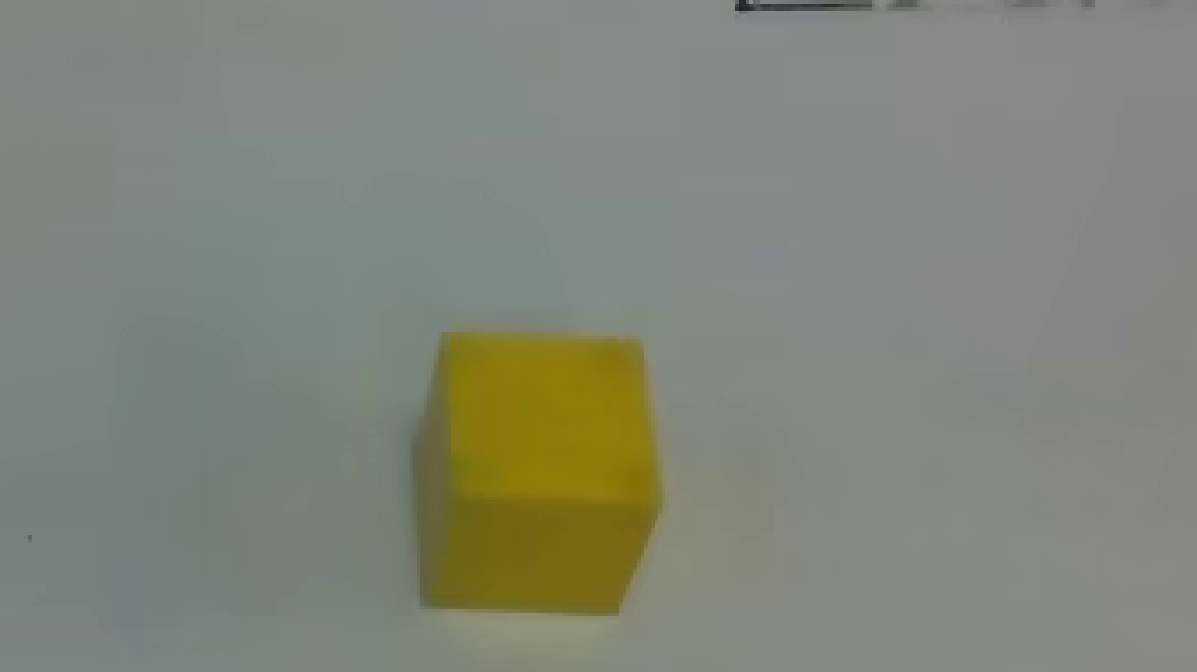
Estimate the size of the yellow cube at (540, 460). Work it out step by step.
Physical size ≈ 5.4 cm
Opposite edges: (540, 334), (540, 610)
Size in pixels = 610 − 334 = 276 px
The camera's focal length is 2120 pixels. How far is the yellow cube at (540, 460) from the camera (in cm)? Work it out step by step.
Depth = focal length × physical size ÷ size in pixels = 2120 × 5.4 ÷ 276 = 41.5 cm
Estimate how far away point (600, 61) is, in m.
0.528
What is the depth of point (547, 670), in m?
0.415
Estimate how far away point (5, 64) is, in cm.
50.8
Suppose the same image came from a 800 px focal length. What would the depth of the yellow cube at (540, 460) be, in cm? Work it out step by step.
Depth = focal length × physical size ÷ size in pixels = 800 × 5.4 ÷ 276 = 15.7 cm
